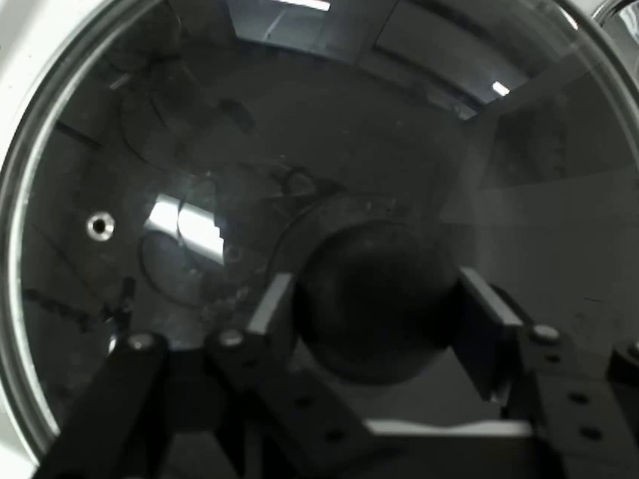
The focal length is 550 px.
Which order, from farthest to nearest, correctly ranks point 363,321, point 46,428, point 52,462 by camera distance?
point 46,428 → point 363,321 → point 52,462

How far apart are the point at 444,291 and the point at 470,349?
0.02 meters

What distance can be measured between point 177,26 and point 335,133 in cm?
6.8

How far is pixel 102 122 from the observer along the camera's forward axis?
0.627 feet

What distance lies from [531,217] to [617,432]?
142mm

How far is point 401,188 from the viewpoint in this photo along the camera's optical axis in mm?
210

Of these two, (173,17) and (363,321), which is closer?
(363,321)

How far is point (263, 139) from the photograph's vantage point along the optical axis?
201mm

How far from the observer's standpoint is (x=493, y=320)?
136mm

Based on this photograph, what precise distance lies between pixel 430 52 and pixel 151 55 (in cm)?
10.3

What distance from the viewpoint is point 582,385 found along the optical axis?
10.1cm

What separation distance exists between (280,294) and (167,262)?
63 millimetres

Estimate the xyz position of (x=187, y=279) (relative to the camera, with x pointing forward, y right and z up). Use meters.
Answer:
(0.195, -0.048, -0.015)

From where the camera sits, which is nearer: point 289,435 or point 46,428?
point 289,435

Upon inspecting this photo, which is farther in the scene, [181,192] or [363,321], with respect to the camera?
[181,192]

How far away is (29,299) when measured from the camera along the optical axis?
0.18 meters

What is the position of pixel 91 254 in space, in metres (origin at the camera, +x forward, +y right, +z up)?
(0.193, -0.083, -0.005)

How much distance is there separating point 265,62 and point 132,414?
146mm

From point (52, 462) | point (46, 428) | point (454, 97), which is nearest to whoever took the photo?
point (52, 462)

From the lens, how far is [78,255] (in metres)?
0.19

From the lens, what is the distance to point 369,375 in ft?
0.53

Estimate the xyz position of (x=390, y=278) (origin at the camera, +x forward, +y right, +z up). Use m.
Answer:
(0.158, 0.020, -0.011)

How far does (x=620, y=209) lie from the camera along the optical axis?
0.22 m
